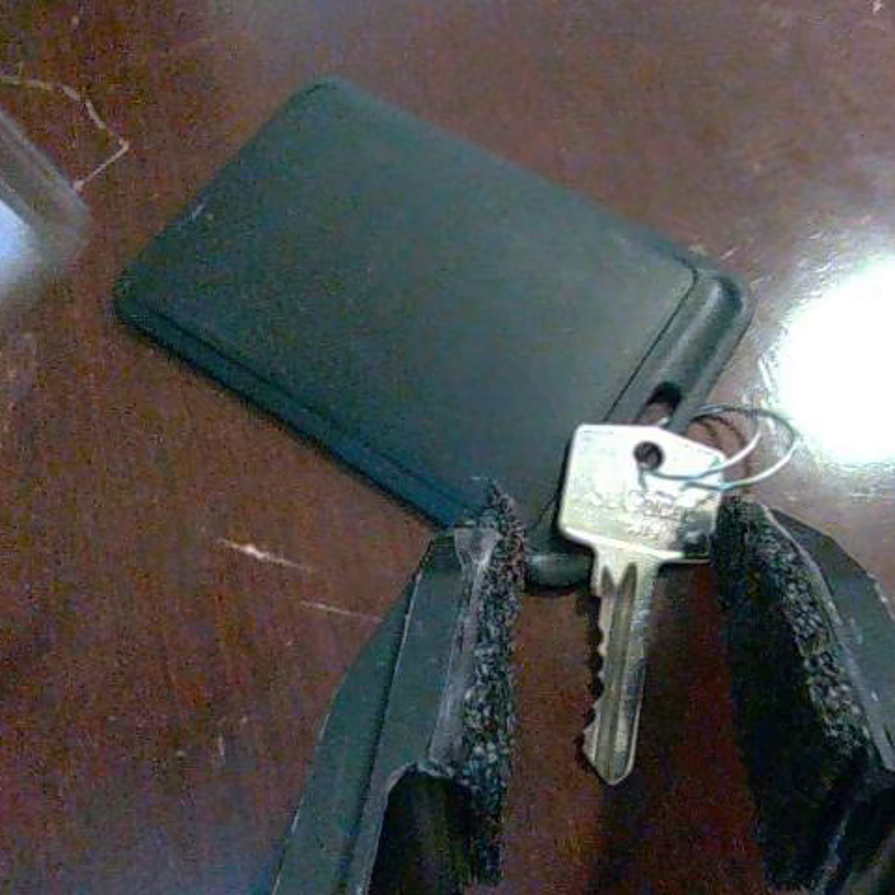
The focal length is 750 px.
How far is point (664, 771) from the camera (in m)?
0.100
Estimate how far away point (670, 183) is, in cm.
13.8
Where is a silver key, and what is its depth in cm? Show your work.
Pixel: (642, 521)
Opposite edges: (592, 763), (653, 428)
Span in pixels = sqrt((653 - 592)^2 + (763 - 428)^2) = 341 px
Actual span: about 4.7 cm
Depth = focal length * actual span / span in pixels = 750 * 4.7 / 341 = 10.3 cm
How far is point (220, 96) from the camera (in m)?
0.148
